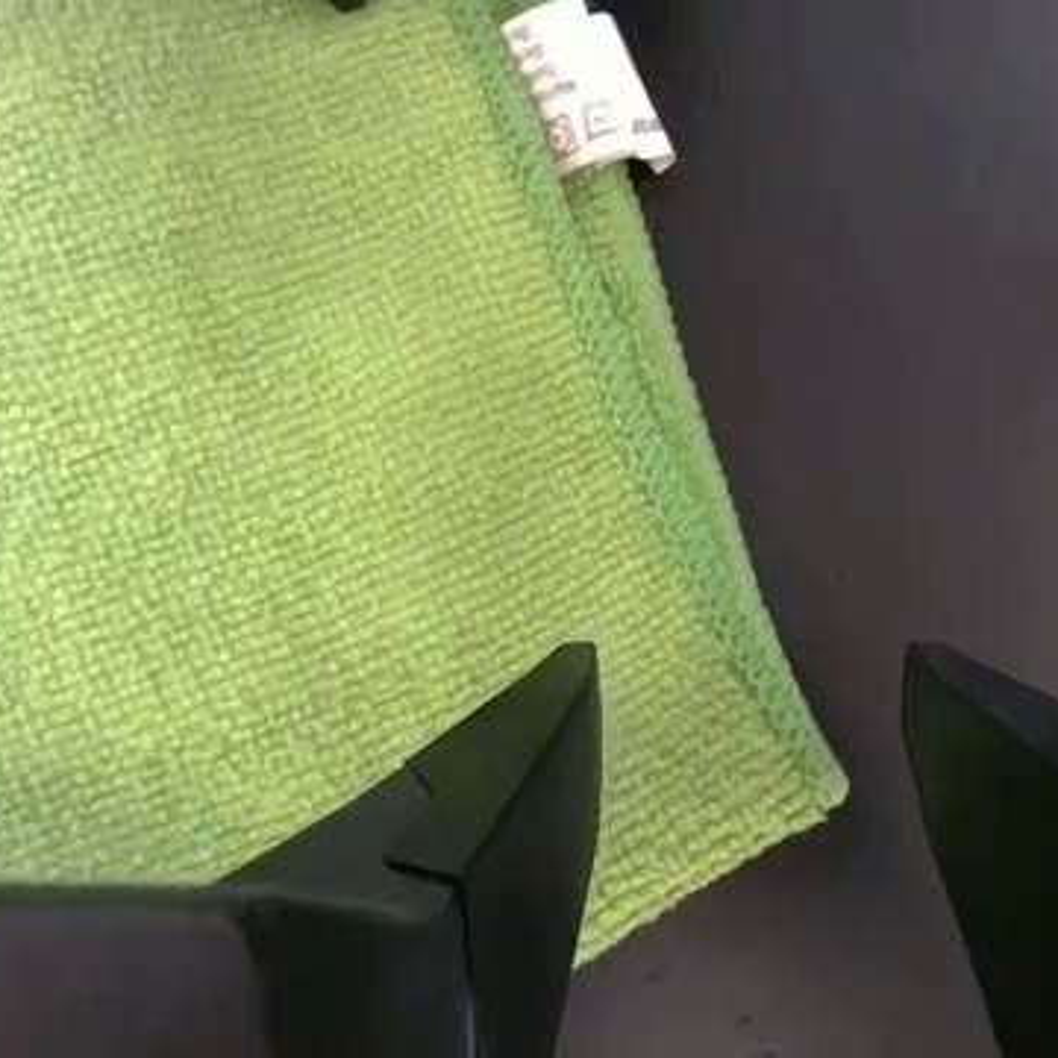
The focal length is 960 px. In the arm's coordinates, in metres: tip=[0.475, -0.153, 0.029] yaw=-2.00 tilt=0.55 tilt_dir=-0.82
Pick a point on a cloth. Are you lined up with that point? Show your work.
Cloth: at (216, 445)
Where the gripper would land: (708, 701)
Gap right in the image ≈ -0.066 m
Gap up in the image ≈ 0.033 m
Image right, in the arm's axes = (cos(yaw), sin(yaw)) = (cos(-2.00), sin(-2.00)) = (-0.416, -0.909)
Image up, in the arm's axes = (-sin(yaw), cos(yaw)) = (0.909, -0.416)
Move = gap right × image right + gap up × image up = -0.066 × (-0.416, -0.909) + 0.033 × (0.909, -0.416) = (0.057, 0.046) m
New position = tip + move = (0.475, -0.153) + (0.057, 0.046) = (0.532, -0.107) m
Distance to move = √(0.057² + 0.046²) = 0.073 m
Lined up (within 0.02 m)? 0.073 ≥ 0.02, so no
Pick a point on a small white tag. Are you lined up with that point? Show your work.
Small white tag: at (595, 107)
Where the gripper would land: (708, 701)
Gap right in the image ≈ -0.019 m
Gap up in the image ≈ 0.082 m
Image right, in the arm's axes = (cos(yaw), sin(yaw)) = (cos(-2.00), sin(-2.00)) = (-0.416, -0.909)
Image up, in the arm's axes = (-sin(yaw), cos(yaw)) = (0.909, -0.416)
Move = gap right × image right + gap up × image up = -0.019 × (-0.416, -0.909) + 0.082 × (0.909, -0.416) = (0.082, -0.017) m
New position = tip + move = (0.475, -0.153) + (0.082, -0.017) = (0.557, -0.170) m
Distance to move = √(0.082² + (-0.017)²) = 0.084 m
Lined up (within 0.02 m)? 0.084 ≥ 0.02, so no
